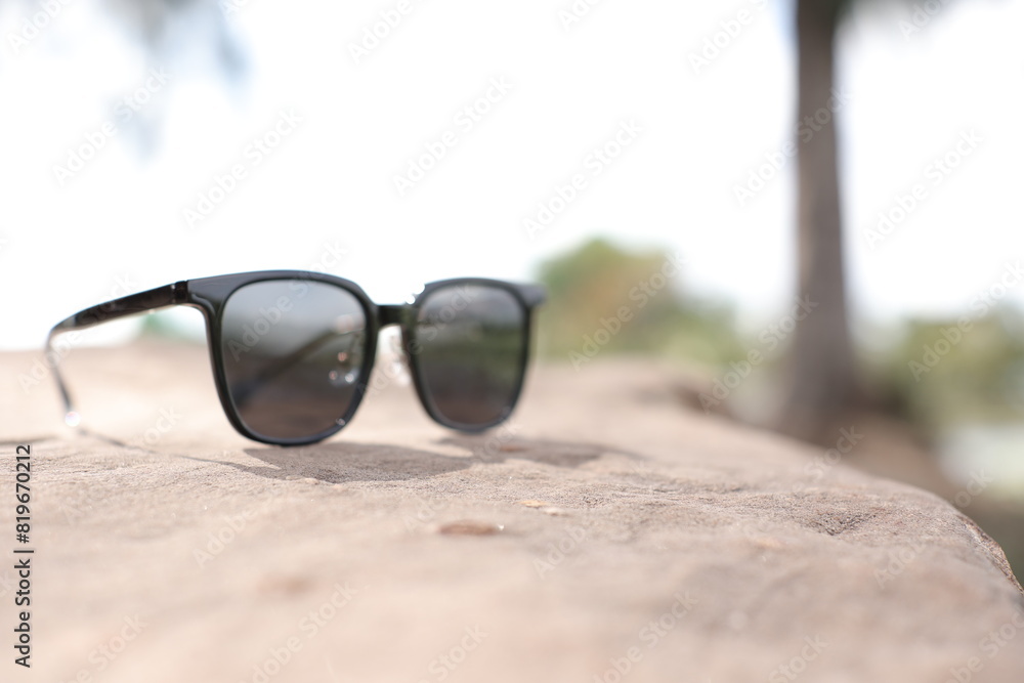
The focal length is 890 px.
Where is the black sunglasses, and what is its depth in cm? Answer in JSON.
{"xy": [333, 348], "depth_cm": 30.0}
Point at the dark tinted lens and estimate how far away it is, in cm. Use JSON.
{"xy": [293, 355], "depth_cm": 29.3}
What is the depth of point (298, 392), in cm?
28.9
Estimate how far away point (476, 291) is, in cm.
34.6
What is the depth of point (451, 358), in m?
0.34
